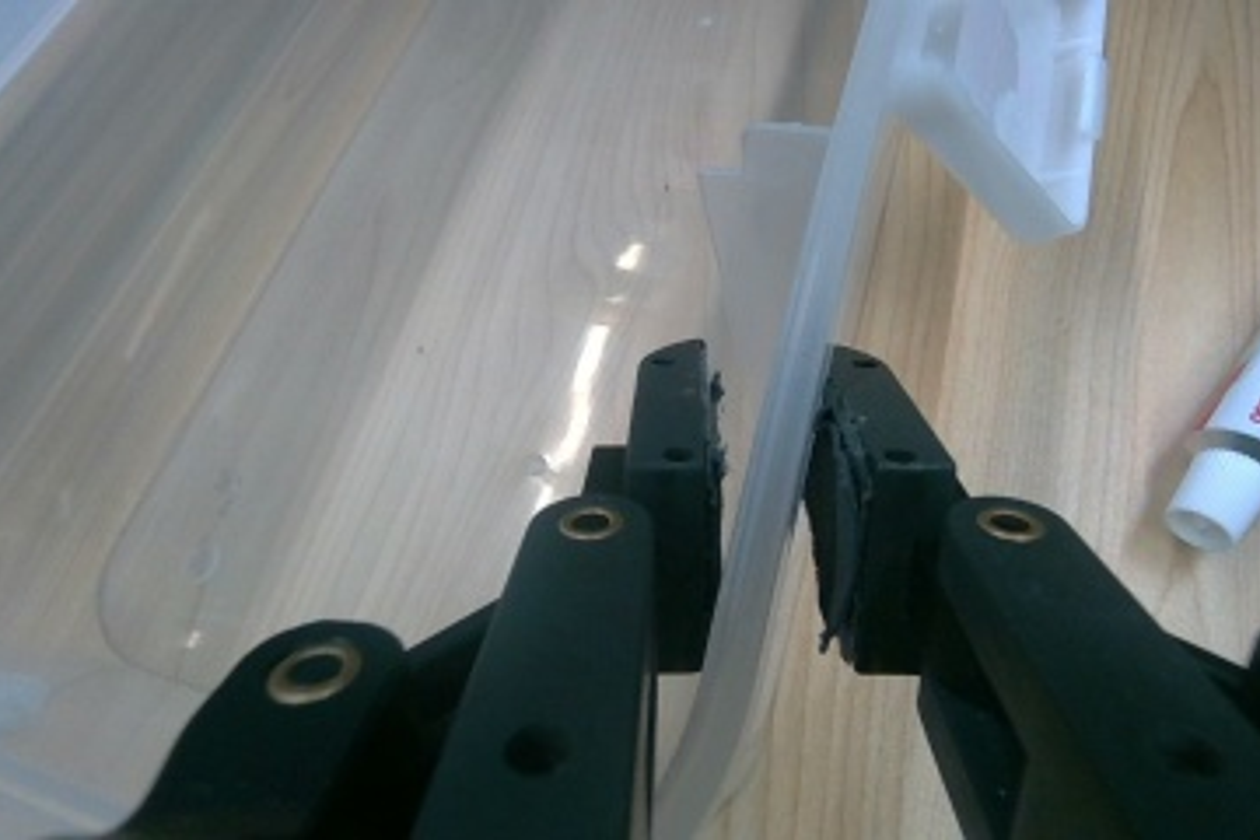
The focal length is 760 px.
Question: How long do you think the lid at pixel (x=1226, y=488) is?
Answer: 0.8 in

